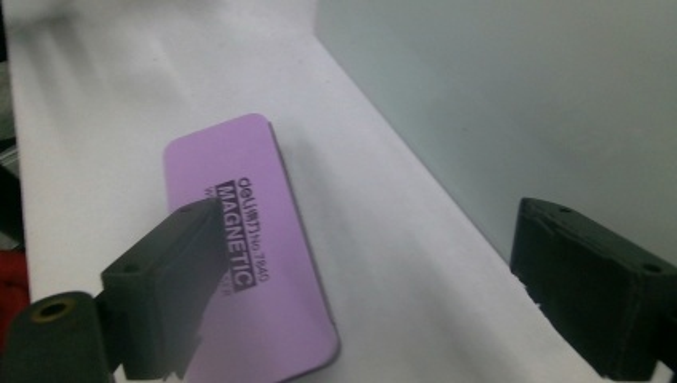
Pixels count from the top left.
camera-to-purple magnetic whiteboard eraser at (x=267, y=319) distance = 11.7cm
